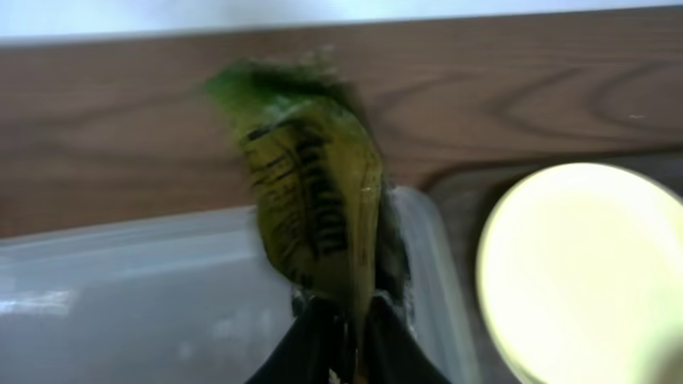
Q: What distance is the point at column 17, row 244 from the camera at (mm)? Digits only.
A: 256
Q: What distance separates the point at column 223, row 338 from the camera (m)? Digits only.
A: 0.242
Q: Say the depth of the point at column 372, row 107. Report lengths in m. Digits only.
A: 0.302
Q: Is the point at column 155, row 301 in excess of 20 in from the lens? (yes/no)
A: no
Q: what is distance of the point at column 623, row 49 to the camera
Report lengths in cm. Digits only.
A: 33.0
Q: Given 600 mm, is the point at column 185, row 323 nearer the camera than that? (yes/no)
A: yes
